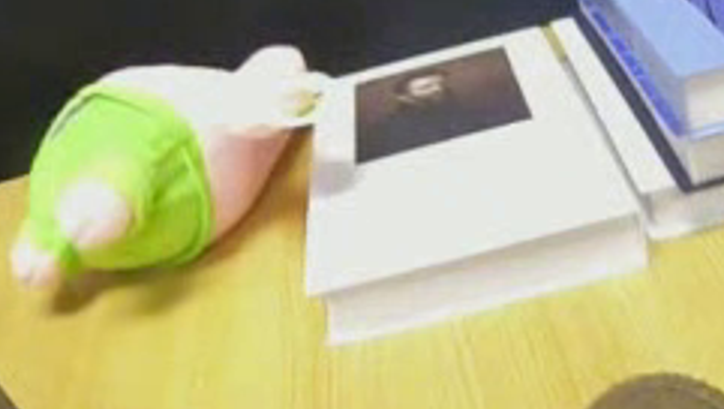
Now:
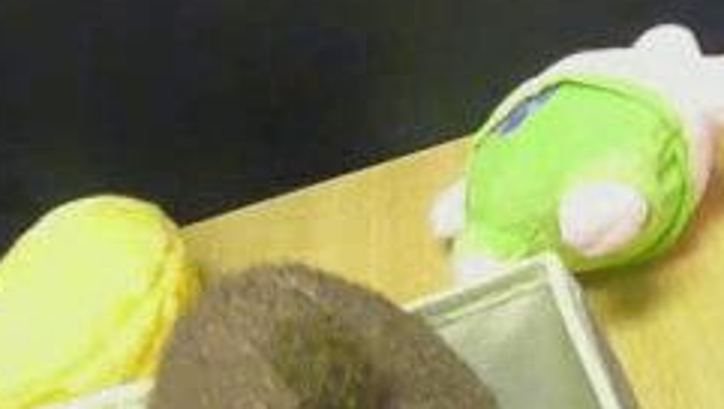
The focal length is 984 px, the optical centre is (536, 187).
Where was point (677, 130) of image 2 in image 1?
[187, 141]
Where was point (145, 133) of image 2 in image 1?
out of view
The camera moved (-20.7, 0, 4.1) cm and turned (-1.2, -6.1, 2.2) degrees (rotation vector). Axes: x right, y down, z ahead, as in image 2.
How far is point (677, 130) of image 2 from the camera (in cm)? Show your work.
In image 1: (187, 141)
Lens distortion: too large to triangulate
Depth: about 48.2 cm
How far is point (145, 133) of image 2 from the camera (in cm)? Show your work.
In image 1: out of view, so can't triangulate
Depth: about 80.4 cm
